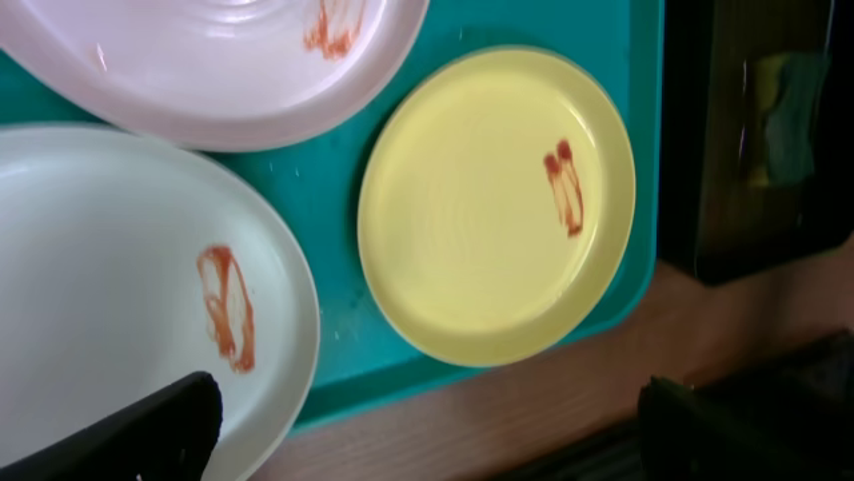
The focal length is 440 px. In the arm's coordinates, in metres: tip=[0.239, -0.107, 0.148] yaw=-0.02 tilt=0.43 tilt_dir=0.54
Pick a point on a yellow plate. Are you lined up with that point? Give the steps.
Yellow plate: at (497, 201)
Going straight down, the gripper lands at: (323, 241)
Gap right in the image ≈ 0.106 m
Gap up in the image ≈ 0.018 m
Image right, in the arm's axes = (cos(yaw), sin(yaw)) = (cos(-0.02), sin(-0.02)) = (1.000, -0.020)
Image up, in the arm's axes = (-sin(yaw), cos(yaw)) = (0.020, 1.000)
Move = gap right * image right + gap up * image up = 0.106 * (1.000, -0.020) + 0.018 * (0.020, 1.000) = (0.106, 0.016) m
Goal = tip + move = (0.239, -0.107) + (0.106, 0.016) = (0.345, -0.091) m
Length of the move = sqrt(0.106^2 + 0.016^2) = 0.107 m
Lined up (within 0.02 m)? 0.107 >= 0.02, so no
